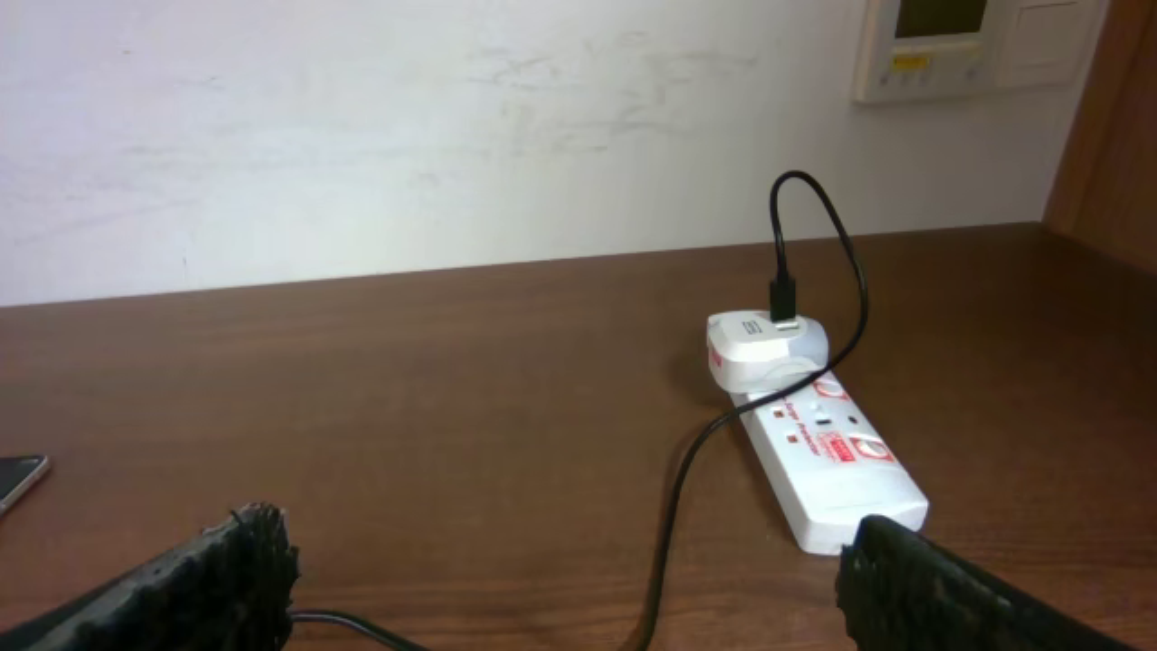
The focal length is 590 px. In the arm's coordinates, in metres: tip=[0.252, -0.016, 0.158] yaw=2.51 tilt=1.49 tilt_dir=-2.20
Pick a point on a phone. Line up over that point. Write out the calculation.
Phone: at (33, 471)
Where the gripper would land: below the picture
Offset right in the picture ≈ -0.358 m
Offset up in the picture ≈ 0.212 m
Picture right, in the arm's axes = (cos(yaw), sin(yaw)) = (cos(2.51), sin(2.51)) = (-0.807, 0.590)
Picture up, in the arm's axes = (-sin(yaw), cos(yaw)) = (-0.590, -0.807)
Move = offset right * picture right + offset up * picture up = -0.358 * (-0.807, 0.590) + 0.212 * (-0.590, -0.807) = (0.164, -0.382) m
Goal = tip + move = (0.252, -0.016) + (0.164, -0.382) = (0.416, -0.398) m
Distance to move = sqrt(0.164^2 + (-0.382)^2) = 0.416 m
Lined up to begin with (within 0.02 m)? 0.416 >= 0.02, so no
